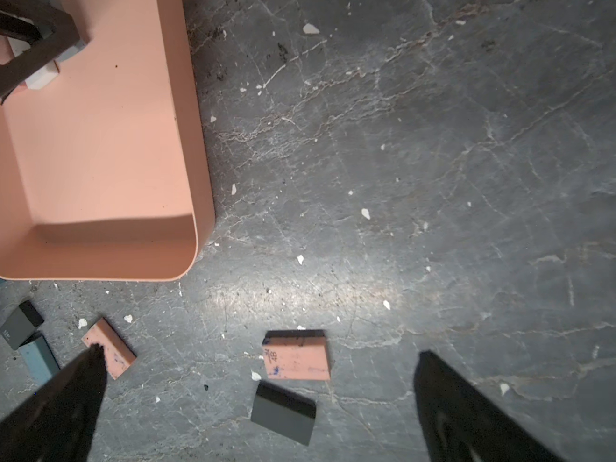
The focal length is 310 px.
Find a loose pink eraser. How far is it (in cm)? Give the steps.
Position in the image: (296, 358)
Endpoints: (263, 355), (329, 355)
Apparent size = 329 - 263 = 66 px
Real size: about 4.6 cm
Distance = focal length * real size / apparent size = 310 * 4.6 / 66 = 21.6 cm
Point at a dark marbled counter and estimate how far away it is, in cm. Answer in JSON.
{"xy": [461, 147], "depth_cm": 17.3}
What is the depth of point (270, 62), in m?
0.191
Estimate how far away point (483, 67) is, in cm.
16.3
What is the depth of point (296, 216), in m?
0.205
